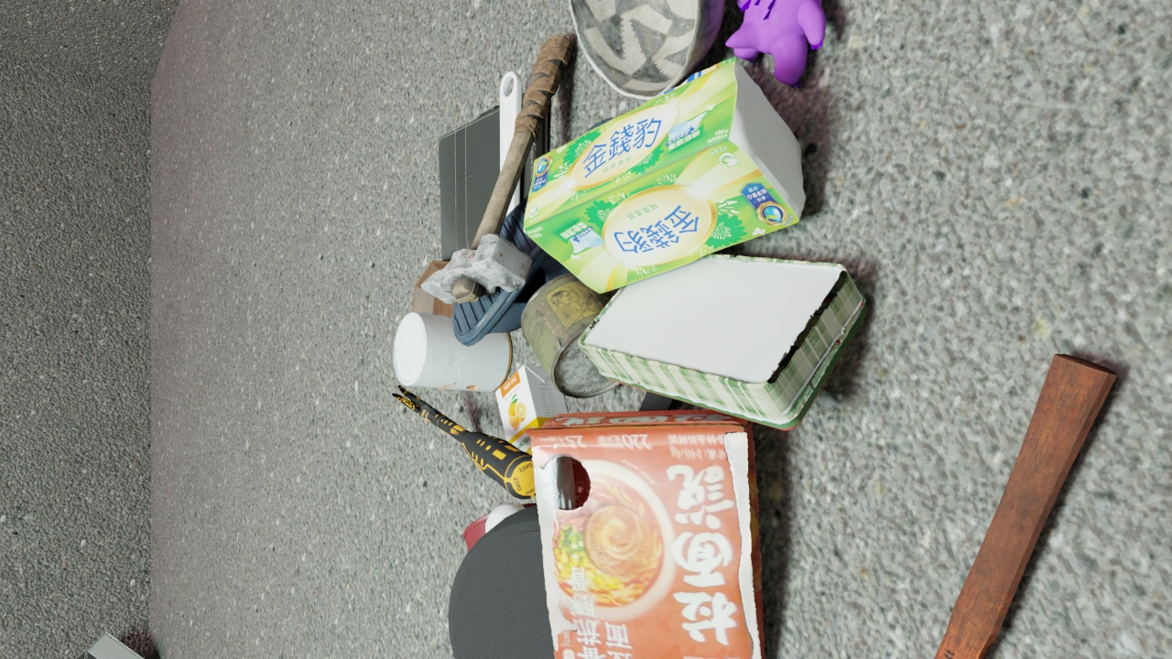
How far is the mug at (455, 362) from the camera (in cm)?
92.6
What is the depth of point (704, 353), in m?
0.60
